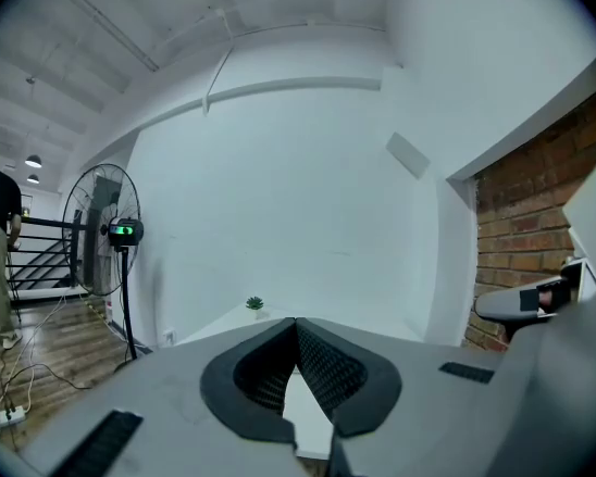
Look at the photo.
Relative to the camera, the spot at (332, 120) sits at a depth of 78.3cm.
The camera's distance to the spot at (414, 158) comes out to 61.1cm.
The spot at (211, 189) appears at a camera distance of 86.9cm.
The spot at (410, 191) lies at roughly 69.2cm from the camera.
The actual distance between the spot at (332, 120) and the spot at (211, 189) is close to 79.0cm.
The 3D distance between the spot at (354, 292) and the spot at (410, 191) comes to 55.1cm.
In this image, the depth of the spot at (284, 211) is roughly 78.4cm.
